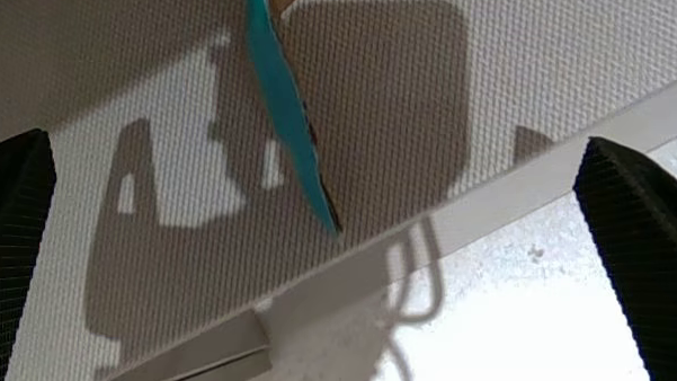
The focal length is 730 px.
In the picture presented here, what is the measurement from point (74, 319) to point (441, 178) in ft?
0.322

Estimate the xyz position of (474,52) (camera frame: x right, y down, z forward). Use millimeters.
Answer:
(33, -34, 184)

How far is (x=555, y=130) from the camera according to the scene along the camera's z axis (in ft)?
0.594

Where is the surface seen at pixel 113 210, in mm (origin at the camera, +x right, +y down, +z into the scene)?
(-58, 5, 182)

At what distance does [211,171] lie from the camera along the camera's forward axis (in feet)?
0.597

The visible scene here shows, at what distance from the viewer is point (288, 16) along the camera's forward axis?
7.34 inches

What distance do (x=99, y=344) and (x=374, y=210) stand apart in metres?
0.077

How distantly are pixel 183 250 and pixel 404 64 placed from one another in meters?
0.072

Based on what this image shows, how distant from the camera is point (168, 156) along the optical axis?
0.183 m

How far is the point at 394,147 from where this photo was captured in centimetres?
18.2

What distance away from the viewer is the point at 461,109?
0.598 feet

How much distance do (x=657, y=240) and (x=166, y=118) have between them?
0.397 ft

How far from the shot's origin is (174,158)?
0.183 m

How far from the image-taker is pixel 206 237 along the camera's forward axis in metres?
0.181

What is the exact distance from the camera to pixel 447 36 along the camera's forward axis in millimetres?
184

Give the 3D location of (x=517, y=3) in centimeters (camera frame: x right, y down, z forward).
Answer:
(4.3, -4.5, 18.4)
